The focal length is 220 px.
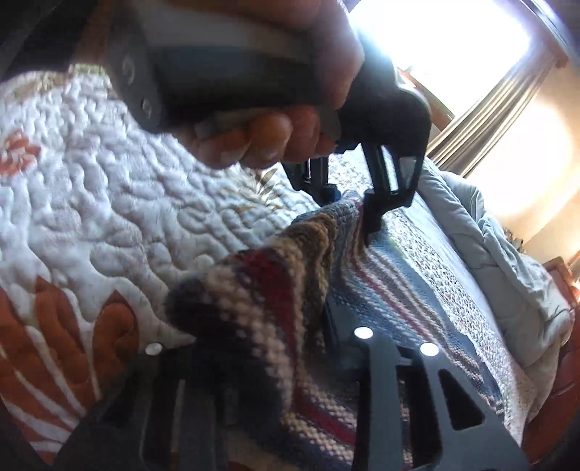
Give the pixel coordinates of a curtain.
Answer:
[489, 98]

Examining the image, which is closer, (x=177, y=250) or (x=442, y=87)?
(x=177, y=250)

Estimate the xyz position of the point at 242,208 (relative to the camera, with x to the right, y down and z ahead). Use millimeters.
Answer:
(-40, -24, 181)

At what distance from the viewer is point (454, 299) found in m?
0.350

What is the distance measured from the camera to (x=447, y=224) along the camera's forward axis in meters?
0.654

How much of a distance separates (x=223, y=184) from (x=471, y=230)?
810mm

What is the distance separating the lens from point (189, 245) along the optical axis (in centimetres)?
13.1

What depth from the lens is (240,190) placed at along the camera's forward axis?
19.3 centimetres

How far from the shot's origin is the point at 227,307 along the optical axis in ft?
0.250

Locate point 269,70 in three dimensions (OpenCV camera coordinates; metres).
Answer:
(-0.008, -0.061, 0.064)

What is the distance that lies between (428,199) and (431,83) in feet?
4.581

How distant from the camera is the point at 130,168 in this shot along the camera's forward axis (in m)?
0.130

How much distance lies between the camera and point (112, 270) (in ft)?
0.294

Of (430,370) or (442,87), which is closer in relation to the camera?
(430,370)

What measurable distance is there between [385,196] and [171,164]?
17.8 centimetres

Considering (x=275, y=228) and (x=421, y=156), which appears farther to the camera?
(x=275, y=228)

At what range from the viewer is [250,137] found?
0.263ft

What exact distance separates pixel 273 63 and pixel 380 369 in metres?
0.117
